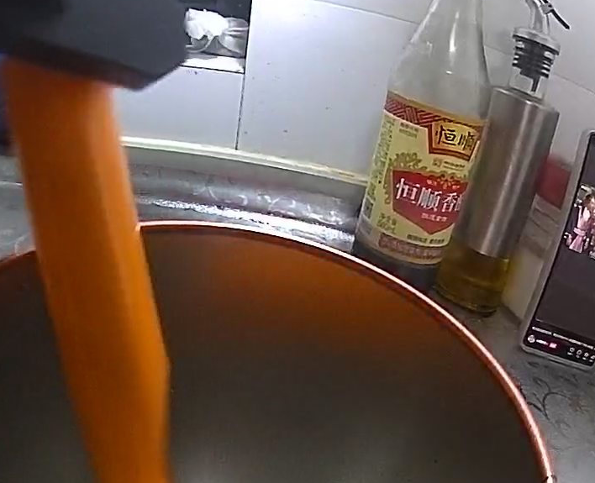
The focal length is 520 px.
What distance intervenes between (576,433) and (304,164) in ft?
0.96

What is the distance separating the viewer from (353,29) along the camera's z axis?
38.8 centimetres

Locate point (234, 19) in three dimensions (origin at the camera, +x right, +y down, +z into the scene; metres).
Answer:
(-0.045, -0.202, 0.434)

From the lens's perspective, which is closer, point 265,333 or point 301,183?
point 265,333

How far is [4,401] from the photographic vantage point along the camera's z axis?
9.5 centimetres

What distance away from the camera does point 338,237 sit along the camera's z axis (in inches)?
17.15

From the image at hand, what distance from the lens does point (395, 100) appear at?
0.32 m

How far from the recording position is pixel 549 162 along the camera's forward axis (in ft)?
1.14

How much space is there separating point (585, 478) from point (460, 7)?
0.939 ft

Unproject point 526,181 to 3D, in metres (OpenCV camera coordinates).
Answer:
(0.167, -0.052, 0.351)

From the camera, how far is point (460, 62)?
0.30 meters

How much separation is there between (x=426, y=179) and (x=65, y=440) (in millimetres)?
265

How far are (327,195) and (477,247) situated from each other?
0.431ft

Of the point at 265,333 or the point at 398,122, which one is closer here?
the point at 265,333

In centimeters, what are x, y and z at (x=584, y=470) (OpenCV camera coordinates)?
(18.2, 12.0, 25.8)

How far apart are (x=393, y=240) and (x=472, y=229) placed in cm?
7.4

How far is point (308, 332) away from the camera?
0.420 feet

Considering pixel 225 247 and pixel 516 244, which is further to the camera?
pixel 516 244

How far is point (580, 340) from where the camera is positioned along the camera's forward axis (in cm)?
34.6

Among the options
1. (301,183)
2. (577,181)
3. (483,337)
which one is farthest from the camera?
(301,183)

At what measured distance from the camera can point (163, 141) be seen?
43.3 cm

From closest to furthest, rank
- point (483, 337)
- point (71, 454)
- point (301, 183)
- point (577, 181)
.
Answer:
point (71, 454) → point (577, 181) → point (483, 337) → point (301, 183)
